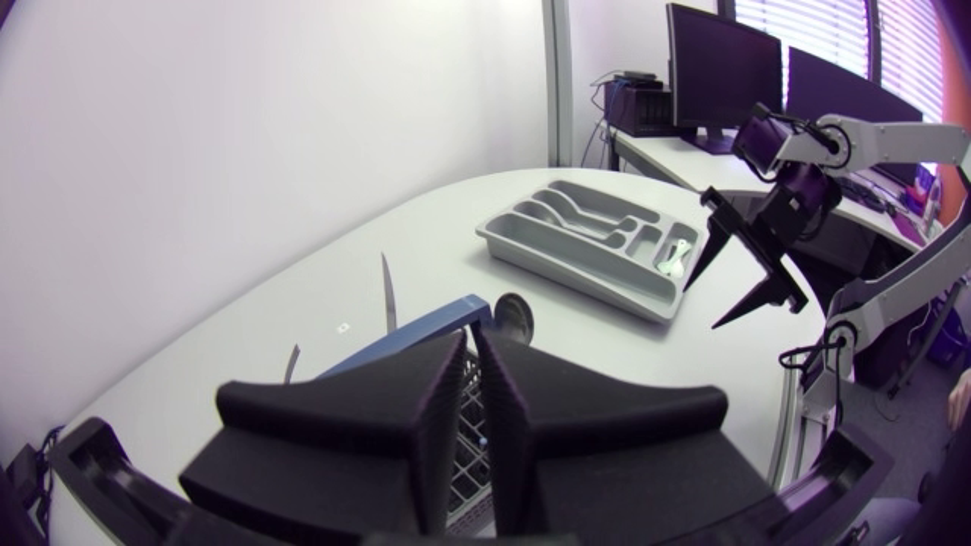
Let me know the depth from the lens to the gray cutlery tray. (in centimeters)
It's about 53.0 cm away.

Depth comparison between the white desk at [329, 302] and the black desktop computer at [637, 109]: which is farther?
The more distant is the black desktop computer.

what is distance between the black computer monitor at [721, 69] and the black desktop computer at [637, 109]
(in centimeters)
Close to 39.6 cm.

